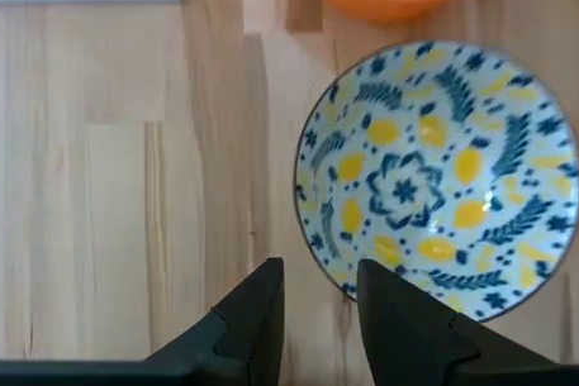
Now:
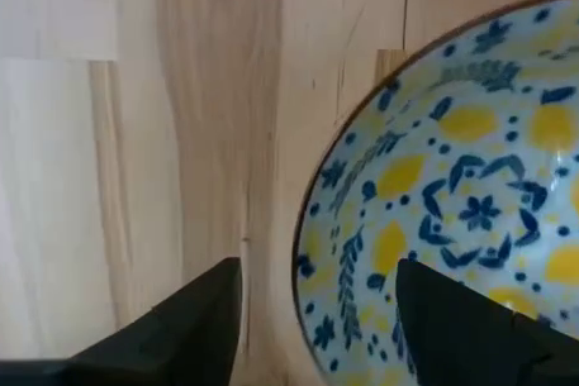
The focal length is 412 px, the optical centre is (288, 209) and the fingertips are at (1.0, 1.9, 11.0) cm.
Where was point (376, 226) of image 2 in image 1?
[341, 199]
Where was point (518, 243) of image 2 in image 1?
[433, 208]
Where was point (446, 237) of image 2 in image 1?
[387, 209]
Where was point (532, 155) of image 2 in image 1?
[426, 149]
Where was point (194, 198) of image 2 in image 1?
[214, 207]
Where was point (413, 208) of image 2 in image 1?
[362, 190]
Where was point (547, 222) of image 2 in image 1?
[447, 191]
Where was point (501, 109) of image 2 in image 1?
[400, 122]
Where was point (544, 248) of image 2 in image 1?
[449, 208]
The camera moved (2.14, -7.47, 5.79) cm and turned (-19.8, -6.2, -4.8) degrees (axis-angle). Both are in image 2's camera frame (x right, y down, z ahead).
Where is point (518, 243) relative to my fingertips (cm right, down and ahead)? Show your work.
Match in image 1: (433, 208)
Lens distortion: small
Without the rotation = (433, 208) rotated by (19.8, 6.2, 4.8) degrees = (502, 72)
Parallax in y = 72 - 243 = -171 px
Pixels from centre = 72 - 209 = -137 px
Depth = (focal length × move down - pixels from centre × move ahead) / parallax = (412 × (-7.47) - (-137) × 5.79) / (-171) = (-3077.64 - (-793.23)) / (-171) = -2284.41 / (-171) = 13.4 cm
Right of the camera = (x - centre x) × depth / focal length = (518 - 288) × 13.4 / 412 = 7.5 cm
Down from the camera = (y - centre y) × depth / focal length = (243 - 209) × 13.4 / 412 = 1.1 cm
Offset = (right, down, depth) - fingertips = (7.5, 1.1, 13.4) - (1.0, 1.9, 11.0) = (6.5, -0.8, 2.4) cm
Would the fingertips close on that exact spot? no
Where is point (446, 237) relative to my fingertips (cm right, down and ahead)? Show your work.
Match in image 1: (387, 209)
Lens distortion: small
Without the rotation = (387, 209) rotated by (19.8, 6.2, 4.8) degrees = (450, 70)
Parallax in y = 70 - 237 = -167 px
Pixels from centre = 70 - 209 = -139 px
Depth = (focal length × move down - pixels from centre × move ahead) / parallax = (412 × (-7.47) - (-139) × 5.79) / (-167) = (-3077.64 - (-804.81)) / (-167) = -2272.83 / (-167) = 13.6 cm
Right of the camera = (x - centre x) × depth / focal length = (446 - 288) × 13.6 / 412 = 5.2 cm
Down from the camera = (y - centre y) × depth / focal length = (237 - 209) × 13.6 / 412 = 0.9 cm
Offset = (right, down, depth) - fingertips = (5.2, 0.9, 13.6) - (1.0, 1.9, 11.0) = (4.2, -1.0, 2.6) cm
Would the fingertips close on that exact spot? no
